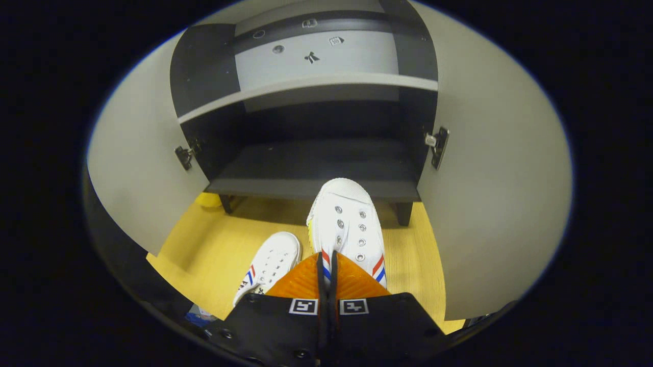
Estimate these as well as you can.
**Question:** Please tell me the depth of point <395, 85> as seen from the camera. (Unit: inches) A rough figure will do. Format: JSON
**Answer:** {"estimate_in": 5}

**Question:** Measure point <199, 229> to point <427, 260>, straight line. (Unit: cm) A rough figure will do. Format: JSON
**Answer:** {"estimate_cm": 59}

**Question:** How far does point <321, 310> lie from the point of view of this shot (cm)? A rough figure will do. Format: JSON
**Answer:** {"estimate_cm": 6}

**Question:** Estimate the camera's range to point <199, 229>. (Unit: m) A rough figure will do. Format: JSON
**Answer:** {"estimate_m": 0.35}

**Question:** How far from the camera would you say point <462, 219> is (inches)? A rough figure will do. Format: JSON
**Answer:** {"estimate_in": 5}

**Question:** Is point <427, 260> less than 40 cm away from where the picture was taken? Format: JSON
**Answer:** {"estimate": true}

